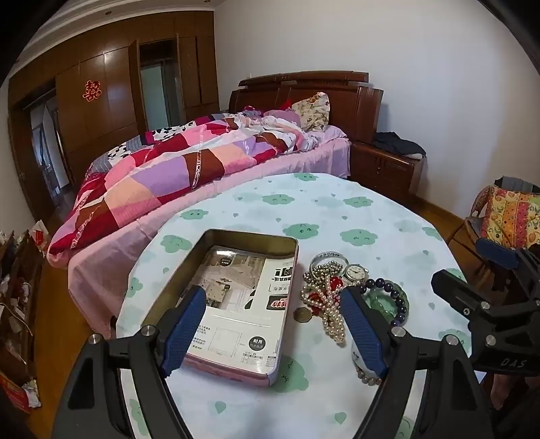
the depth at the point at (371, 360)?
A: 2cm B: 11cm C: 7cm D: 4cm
C
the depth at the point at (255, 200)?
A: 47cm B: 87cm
A
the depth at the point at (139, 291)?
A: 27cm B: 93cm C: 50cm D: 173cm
A
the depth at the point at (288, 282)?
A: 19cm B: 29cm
B
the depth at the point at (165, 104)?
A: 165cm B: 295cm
B
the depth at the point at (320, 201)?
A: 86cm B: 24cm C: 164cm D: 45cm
D
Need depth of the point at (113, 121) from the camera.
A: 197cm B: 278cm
A
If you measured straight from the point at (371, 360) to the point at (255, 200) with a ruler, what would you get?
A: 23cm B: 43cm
B
